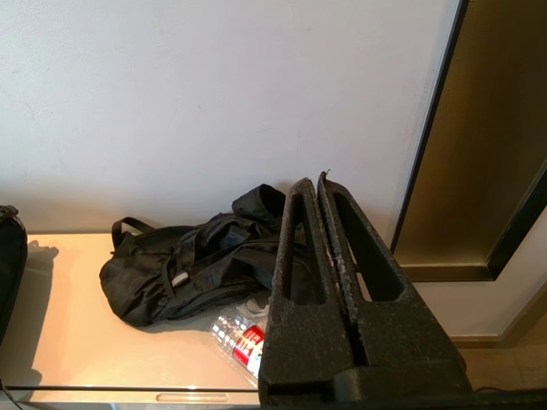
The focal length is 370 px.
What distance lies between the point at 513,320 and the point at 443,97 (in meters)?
1.065

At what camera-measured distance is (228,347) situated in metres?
0.614

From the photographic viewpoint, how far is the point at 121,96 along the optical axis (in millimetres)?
599

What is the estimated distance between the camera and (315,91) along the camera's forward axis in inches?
23.06

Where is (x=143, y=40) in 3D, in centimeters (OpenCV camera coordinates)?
(-18.9, -24.0, 53.0)

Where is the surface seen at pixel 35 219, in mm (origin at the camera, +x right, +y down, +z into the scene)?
(-557, 34, 839)

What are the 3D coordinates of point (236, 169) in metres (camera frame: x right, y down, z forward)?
(-0.071, -0.068, 0.710)

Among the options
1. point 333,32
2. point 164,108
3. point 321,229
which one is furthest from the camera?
point 164,108

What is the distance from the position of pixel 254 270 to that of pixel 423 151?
0.366 m

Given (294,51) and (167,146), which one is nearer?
(294,51)

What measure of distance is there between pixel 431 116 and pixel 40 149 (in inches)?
27.85

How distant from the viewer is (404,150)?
0.670 meters

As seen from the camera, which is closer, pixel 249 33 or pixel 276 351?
pixel 276 351

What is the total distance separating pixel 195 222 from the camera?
32.69 inches

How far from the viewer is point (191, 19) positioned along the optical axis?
20.00 inches

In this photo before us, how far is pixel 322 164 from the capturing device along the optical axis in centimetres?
69.4

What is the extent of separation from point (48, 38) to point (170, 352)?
1.794 feet

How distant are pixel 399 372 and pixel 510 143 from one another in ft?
2.475

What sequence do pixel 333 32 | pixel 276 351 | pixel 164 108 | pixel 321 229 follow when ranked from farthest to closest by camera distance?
pixel 164 108
pixel 333 32
pixel 321 229
pixel 276 351

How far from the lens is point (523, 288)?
110.2 cm

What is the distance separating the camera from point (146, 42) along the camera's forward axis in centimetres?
53.3

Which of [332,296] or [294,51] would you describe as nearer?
[332,296]

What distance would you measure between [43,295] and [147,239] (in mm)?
243
